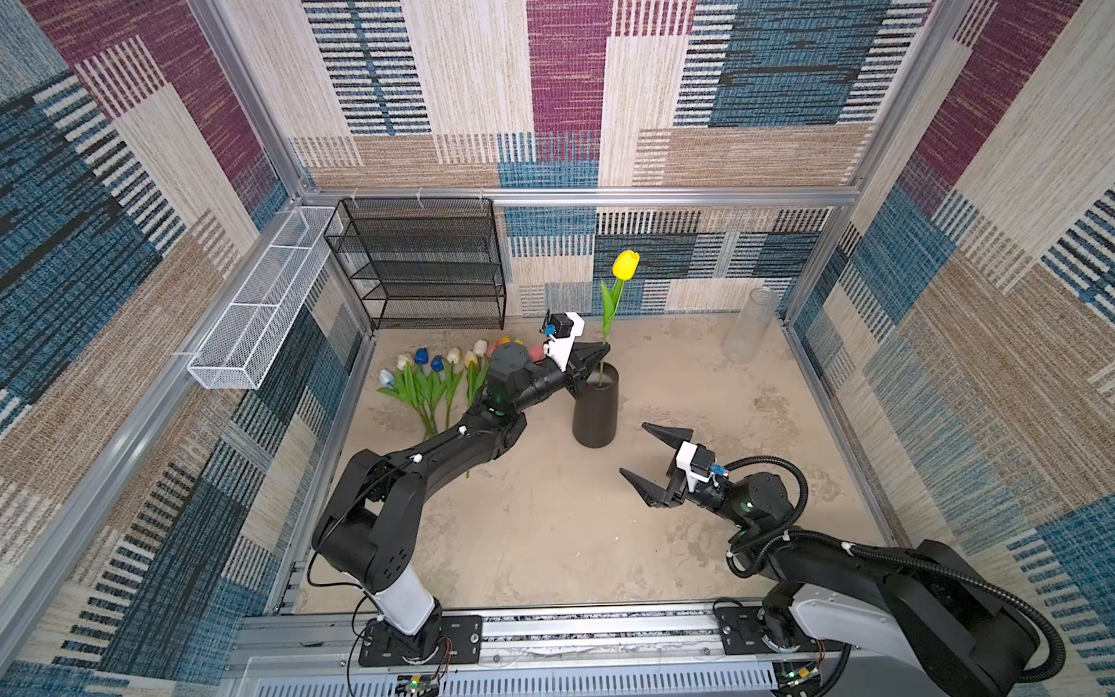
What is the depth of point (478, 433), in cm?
61.7
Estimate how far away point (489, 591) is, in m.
0.795
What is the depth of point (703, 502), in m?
0.682
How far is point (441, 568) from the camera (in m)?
0.822
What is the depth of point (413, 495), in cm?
46.2
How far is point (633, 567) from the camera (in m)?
0.821
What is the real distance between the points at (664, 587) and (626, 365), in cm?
53.2
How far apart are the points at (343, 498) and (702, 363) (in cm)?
91.3
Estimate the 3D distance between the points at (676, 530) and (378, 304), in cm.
94.7
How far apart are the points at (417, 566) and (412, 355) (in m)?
0.509
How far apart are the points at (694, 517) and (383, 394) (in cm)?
75.7
